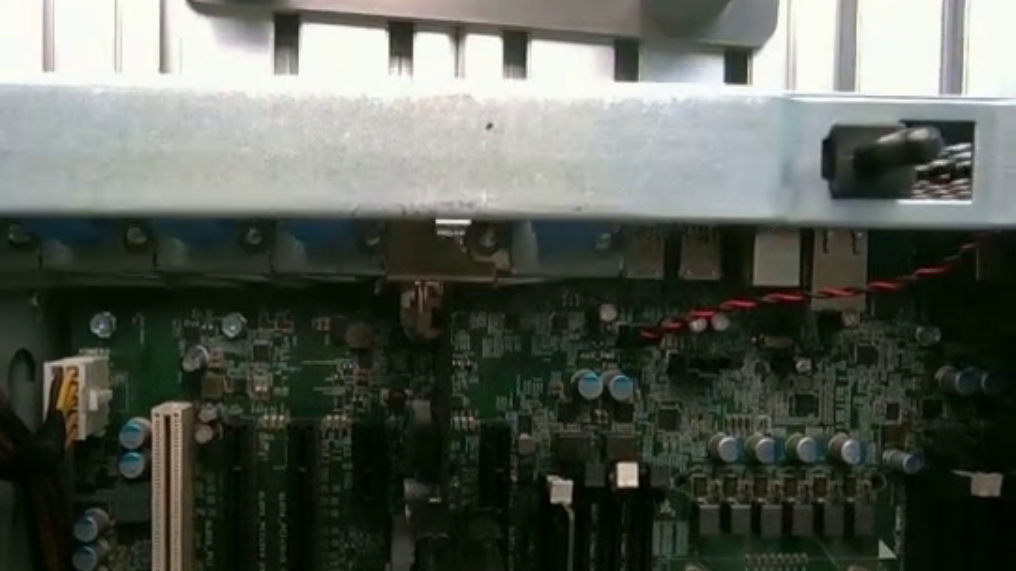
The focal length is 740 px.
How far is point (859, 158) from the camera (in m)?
0.089
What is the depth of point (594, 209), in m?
0.089
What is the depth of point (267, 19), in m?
0.254
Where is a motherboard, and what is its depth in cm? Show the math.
Location: (316, 434)
Opposite edges: (73, 466), (923, 472)
Span in pixels = √((923 − 73)² + (472 − 466)²) = 850 px
Actual span ≈ 27.7 cm
Depth = focal length × actual span / span in pixels = 740 × 27.7 / 850 = 24.1 cm
